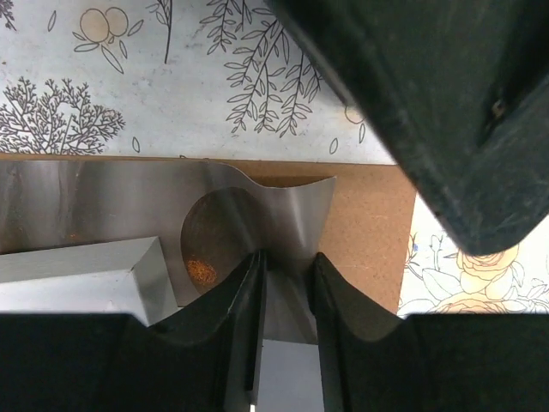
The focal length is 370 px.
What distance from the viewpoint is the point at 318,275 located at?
117 millimetres

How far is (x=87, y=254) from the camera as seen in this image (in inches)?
5.45

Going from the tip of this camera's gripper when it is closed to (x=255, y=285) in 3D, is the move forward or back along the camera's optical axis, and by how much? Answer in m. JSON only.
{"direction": "back", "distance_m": 0.033}

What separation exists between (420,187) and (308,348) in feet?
0.444

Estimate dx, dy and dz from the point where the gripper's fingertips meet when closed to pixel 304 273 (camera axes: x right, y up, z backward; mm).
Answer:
(7, -8, -4)

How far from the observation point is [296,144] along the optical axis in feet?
0.451

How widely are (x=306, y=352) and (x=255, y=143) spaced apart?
0.323 ft

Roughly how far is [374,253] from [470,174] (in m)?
0.101

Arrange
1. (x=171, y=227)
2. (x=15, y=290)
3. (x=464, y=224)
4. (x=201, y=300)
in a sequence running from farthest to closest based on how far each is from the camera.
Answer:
1. (x=171, y=227)
2. (x=15, y=290)
3. (x=201, y=300)
4. (x=464, y=224)

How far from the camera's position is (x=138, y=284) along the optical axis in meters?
0.125

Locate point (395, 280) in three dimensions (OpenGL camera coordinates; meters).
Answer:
(0.052, -0.032, -0.154)

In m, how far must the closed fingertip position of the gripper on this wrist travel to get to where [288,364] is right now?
0.058

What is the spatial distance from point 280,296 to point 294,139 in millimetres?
67

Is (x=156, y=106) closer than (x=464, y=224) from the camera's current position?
No

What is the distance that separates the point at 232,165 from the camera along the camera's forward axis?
5.53 inches

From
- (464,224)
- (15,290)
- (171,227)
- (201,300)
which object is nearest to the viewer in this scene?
(464,224)

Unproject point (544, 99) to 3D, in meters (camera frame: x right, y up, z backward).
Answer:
(0.035, 0.014, -0.046)

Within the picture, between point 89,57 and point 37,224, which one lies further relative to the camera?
point 37,224

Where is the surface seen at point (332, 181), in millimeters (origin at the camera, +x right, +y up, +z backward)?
(22, 9, -140)

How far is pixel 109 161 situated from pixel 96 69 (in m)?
0.033

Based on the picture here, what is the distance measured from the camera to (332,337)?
76 mm

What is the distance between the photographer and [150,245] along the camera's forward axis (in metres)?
0.142

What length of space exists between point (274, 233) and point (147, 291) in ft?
0.166

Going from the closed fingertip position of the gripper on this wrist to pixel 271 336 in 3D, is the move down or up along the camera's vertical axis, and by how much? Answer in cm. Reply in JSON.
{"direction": "down", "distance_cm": 3.9}

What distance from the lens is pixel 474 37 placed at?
0.039 metres

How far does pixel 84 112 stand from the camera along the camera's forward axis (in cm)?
13.6

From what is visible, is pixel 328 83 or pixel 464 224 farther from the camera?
pixel 328 83
